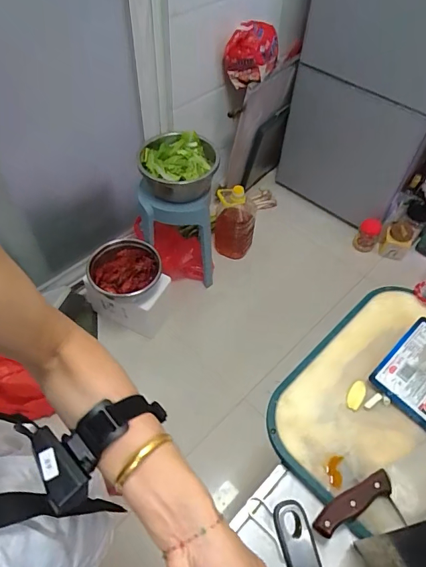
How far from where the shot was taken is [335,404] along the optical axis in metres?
0.67

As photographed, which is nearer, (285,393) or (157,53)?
(285,393)

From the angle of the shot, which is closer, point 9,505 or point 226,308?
point 9,505

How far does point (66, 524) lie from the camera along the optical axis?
0.51 metres

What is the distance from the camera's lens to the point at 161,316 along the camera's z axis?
5.421 feet

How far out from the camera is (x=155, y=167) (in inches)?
53.07

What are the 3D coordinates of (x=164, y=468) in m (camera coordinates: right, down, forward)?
(-0.042, 0.158, 0.349)

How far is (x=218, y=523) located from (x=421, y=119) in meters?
1.72

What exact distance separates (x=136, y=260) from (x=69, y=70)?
626 millimetres

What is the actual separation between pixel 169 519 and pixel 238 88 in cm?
151.3

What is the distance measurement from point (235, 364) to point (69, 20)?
4.145ft

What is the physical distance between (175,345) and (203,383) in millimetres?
189

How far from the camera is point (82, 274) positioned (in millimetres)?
1509

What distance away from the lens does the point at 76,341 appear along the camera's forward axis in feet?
1.29

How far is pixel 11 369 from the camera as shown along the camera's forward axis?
4.359ft

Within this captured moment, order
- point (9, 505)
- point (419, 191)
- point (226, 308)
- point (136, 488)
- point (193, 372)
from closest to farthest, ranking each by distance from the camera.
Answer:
point (136, 488) → point (9, 505) → point (193, 372) → point (226, 308) → point (419, 191)

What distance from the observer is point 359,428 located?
25.65 inches

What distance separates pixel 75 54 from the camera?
1257mm

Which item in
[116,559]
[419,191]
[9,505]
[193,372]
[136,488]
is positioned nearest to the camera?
[136,488]

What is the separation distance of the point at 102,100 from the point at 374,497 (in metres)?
1.23

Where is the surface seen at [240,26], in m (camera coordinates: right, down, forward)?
(0.097, -0.919, 1.451)

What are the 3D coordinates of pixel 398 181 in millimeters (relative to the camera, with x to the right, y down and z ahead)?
(837, -459, 1833)
